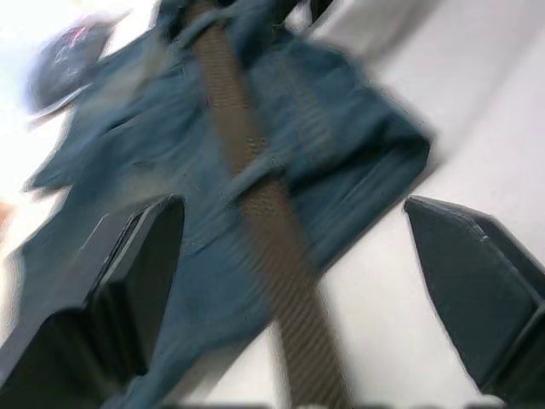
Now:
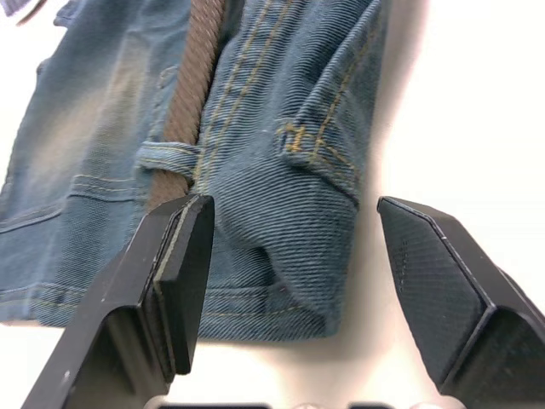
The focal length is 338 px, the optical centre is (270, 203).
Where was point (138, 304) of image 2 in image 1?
on the gripper
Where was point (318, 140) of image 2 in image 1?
moved
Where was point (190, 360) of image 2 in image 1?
on the gripper
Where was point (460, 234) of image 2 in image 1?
on the gripper
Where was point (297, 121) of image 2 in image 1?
moved
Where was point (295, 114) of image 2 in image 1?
moved
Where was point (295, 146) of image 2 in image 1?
moved
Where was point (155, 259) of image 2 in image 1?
on the gripper
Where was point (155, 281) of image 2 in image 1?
on the gripper
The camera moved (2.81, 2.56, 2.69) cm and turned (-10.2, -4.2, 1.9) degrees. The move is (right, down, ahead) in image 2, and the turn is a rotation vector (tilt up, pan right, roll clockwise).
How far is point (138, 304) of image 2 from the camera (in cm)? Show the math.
Match in image 1: it moves with the camera, so can't triangulate
Depth ≈ 5.0 cm
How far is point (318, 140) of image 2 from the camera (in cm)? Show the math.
Match in image 1: it moved, so can't triangulate
Depth ≈ 9.0 cm
